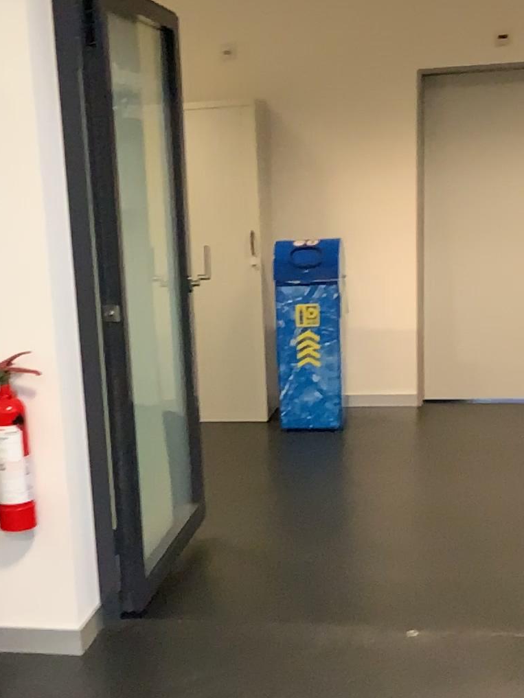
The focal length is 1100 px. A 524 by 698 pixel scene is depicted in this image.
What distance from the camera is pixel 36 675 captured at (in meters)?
3.13

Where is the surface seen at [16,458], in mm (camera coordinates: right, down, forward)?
(-718, 320, 3157)

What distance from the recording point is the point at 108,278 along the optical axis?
3390 mm

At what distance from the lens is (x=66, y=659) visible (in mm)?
3230

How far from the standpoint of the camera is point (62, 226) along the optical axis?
3.19 meters

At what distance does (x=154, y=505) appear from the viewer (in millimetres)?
4150

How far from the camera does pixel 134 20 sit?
3.74m

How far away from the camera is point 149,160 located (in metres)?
4.03

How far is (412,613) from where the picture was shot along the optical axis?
353 centimetres

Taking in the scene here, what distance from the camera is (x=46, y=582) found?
329 cm
